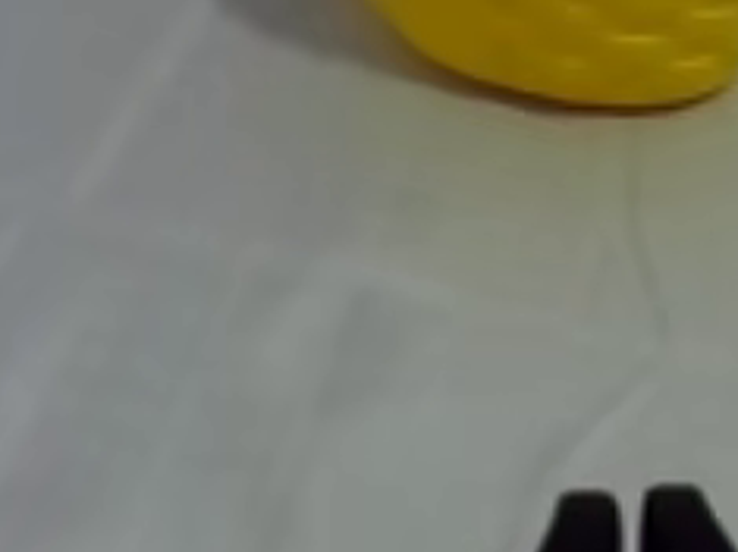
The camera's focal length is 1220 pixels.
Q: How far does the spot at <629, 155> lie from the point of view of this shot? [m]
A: Approximately 0.43 m.
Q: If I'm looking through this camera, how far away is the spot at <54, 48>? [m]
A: Close to 0.48 m.
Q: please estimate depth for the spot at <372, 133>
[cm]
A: The depth is 44 cm.
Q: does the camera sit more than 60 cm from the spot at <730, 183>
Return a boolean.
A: false
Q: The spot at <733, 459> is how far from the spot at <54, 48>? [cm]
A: I'd say 31 cm.
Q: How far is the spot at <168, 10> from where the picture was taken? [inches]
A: Estimated at 20 in.
